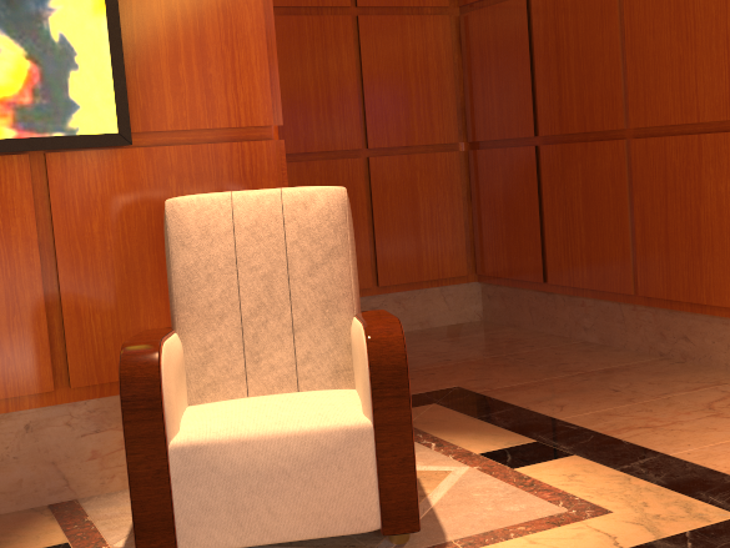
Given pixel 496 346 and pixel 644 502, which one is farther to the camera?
pixel 496 346

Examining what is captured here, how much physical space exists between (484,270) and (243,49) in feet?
10.2

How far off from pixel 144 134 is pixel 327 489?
143 cm

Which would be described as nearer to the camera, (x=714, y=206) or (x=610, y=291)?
(x=714, y=206)

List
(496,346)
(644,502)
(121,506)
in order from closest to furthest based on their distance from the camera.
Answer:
(644,502) → (121,506) → (496,346)

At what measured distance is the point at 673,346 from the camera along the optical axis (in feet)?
16.8

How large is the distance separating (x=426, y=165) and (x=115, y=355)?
3190mm

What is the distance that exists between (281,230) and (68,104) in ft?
2.66

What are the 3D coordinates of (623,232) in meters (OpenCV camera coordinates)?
(1.25, -0.20, 5.28)

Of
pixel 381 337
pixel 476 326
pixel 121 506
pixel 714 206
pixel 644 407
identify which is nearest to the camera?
pixel 381 337

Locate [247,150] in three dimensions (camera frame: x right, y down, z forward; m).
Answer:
(-0.40, -0.42, 3.82)

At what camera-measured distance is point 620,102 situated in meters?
5.19

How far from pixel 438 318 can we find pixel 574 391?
2107 millimetres

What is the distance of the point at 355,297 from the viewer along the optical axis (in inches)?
131

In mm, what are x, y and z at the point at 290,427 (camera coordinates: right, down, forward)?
(-193, 400, 2911)

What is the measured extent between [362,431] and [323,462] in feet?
0.42

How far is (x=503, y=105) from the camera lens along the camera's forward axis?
618cm

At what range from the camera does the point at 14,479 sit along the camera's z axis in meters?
3.63

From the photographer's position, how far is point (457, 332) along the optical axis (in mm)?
6390

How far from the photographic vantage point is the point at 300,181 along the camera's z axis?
621cm

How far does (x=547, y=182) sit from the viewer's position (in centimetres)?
586

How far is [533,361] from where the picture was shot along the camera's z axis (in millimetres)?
5342

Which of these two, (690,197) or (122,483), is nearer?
(122,483)
